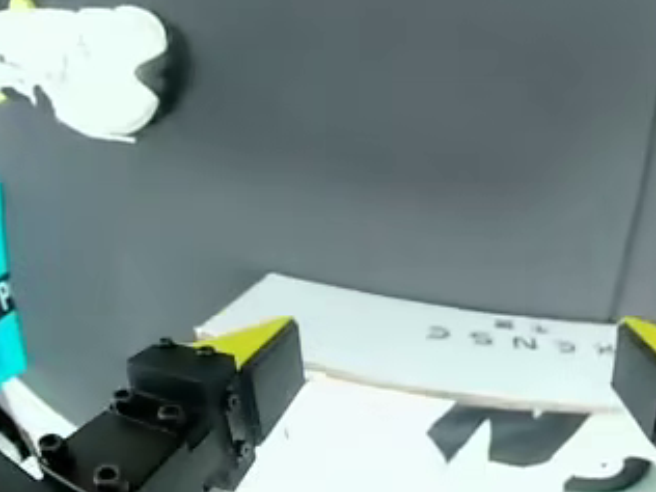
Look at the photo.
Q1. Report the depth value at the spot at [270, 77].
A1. Estimated at 295 millimetres.

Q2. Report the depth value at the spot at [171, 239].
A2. Estimated at 363 millimetres.

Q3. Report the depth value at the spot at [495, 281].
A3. Estimated at 281 millimetres.

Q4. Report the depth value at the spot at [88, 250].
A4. Estimated at 412 millimetres.

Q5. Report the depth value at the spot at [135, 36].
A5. Estimated at 272 millimetres.

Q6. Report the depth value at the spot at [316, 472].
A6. Estimated at 259 millimetres.

